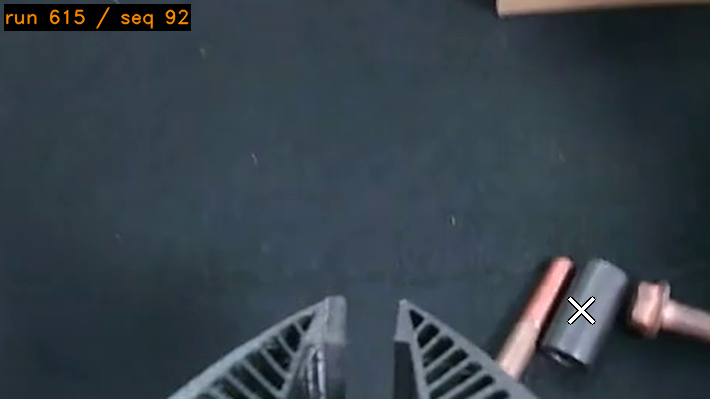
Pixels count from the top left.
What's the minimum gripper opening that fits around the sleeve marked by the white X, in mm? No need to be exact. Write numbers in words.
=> seventeen millimetres
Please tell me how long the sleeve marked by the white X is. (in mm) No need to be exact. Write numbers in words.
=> thirty-six millimetres
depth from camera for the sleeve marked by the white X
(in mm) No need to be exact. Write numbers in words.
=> two hundred twenty-four millimetres
